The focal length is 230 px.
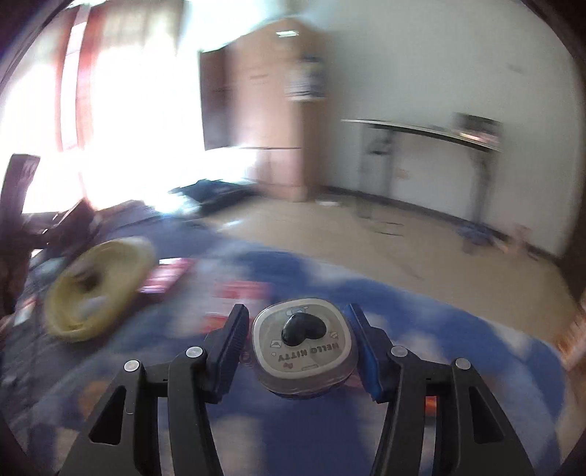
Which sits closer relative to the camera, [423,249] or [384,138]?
[423,249]

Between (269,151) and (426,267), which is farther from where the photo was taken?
(269,151)

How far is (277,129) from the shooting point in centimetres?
160.3

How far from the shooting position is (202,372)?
65 mm

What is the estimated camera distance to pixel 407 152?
4.928 feet

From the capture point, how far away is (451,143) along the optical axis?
1251mm

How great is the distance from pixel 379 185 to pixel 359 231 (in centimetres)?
65.4

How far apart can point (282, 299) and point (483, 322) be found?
0.838 feet

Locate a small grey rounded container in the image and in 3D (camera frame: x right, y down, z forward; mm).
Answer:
(311, 353), at (5, 43, 85)

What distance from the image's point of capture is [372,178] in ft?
5.827

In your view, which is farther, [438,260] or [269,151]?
[269,151]

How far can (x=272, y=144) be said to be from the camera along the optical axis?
1690 millimetres

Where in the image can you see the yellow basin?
[99, 289]

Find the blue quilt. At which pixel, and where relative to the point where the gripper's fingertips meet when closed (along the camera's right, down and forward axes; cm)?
[421, 319], offset (13.7, 4.4, 8.7)

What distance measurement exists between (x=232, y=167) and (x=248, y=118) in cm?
53.9

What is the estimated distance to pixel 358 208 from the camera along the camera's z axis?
67.35 inches

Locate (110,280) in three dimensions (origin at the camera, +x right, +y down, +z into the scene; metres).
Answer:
(-0.313, 0.055, 0.273)

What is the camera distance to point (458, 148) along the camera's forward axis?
1231 mm

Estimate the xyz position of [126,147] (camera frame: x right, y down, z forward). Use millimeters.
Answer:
(-1459, -847, 1341)

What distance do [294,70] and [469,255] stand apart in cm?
174.9
